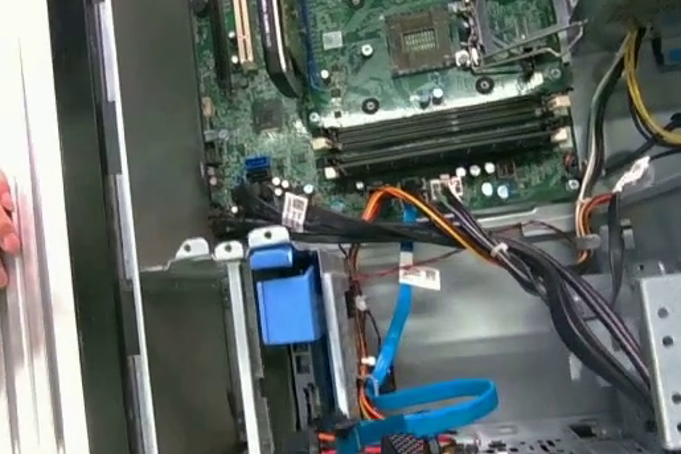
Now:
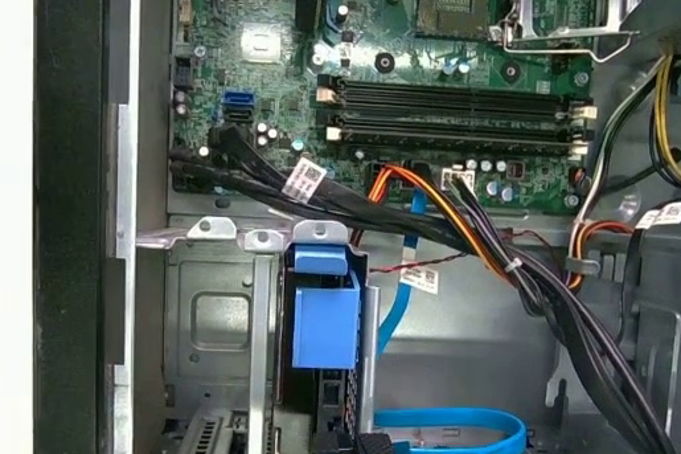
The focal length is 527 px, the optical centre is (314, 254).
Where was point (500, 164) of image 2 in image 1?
[489, 166]
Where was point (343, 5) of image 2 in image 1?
[324, 70]
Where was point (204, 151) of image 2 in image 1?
[234, 209]
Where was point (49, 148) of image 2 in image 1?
[74, 212]
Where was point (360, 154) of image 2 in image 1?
[360, 184]
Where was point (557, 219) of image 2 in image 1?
[567, 205]
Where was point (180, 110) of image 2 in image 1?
[212, 182]
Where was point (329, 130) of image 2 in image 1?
[327, 170]
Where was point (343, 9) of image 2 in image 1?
[324, 74]
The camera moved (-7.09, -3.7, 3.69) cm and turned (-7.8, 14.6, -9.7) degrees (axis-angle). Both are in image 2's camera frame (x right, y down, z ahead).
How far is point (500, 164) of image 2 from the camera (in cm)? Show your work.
In image 1: (489, 166)
Lens distortion: small
Without the rotation = (489, 166) rotated by (7.8, -14.6, 9.7) degrees = (370, 116)
Parallax in x = 370 - 500 = -130 px
Pixels from centre = 370 - 314 = 56 px
Depth = (focal length × move right - pixels from centre × move ahead) / parallax = (527 × (-7.09) - 56 × 3.69) / (-130) = (-3736.43 - 206.64) / (-130) = -3943.07 / (-130) = 30.3 cm
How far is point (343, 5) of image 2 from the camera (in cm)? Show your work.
In image 1: (324, 70)
Lens distortion: small
Without the rotation = (324, 70) rotated by (7.8, -14.6, 9.7) degrees = (225, -27)
Parallax in x = 225 - 343 = -118 px
Pixels from centre = 225 - 314 = -89 px
Depth = (focal length × move right - pixels from centre × move ahead) / parallax = (527 × (-7.09) - (-89) × 3.69) / (-118) = (-3736.43 - (-328.41)) / (-118) = -3408.02 / (-118) = 28.9 cm
